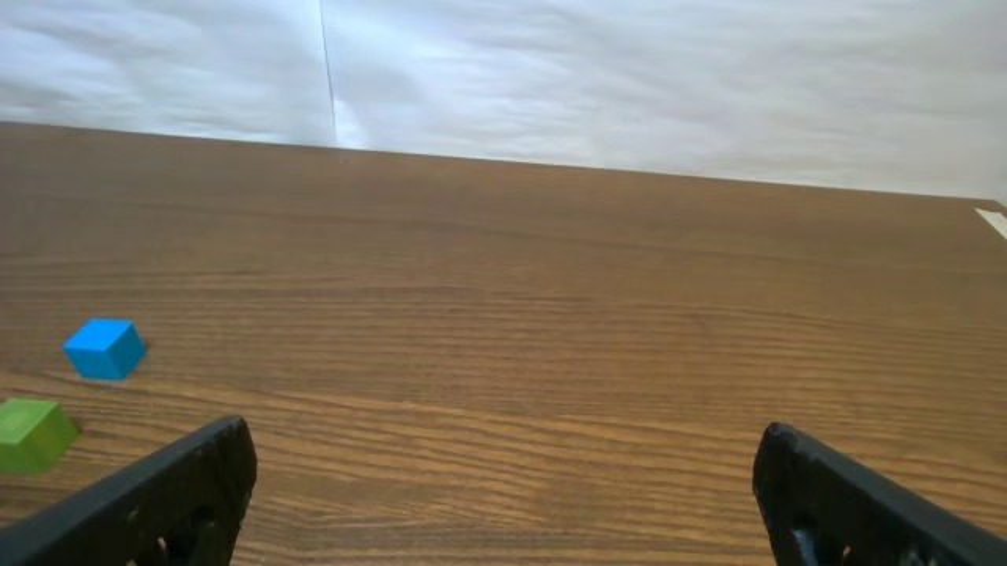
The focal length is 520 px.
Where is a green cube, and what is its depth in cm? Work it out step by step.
Pixel: (32, 433)
Opposite edges: (39, 400), (39, 472)
Span in pixels = 472 - 400 = 72 px
True span ≈ 3.7 cm
Distance = focal length × true span / span in pixels = 520 × 3.7 / 72 = 26.7 cm
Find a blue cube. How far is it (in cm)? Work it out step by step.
Pixel: (104, 346)
Opposite edges: (104, 319), (104, 378)
Span in pixels = 378 - 319 = 59 px
True span ≈ 3.6 cm
Distance = focal length × true span / span in pixels = 520 × 3.6 / 59 = 31.7 cm
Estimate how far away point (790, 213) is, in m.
0.55
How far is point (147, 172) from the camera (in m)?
0.54
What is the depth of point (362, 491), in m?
0.26
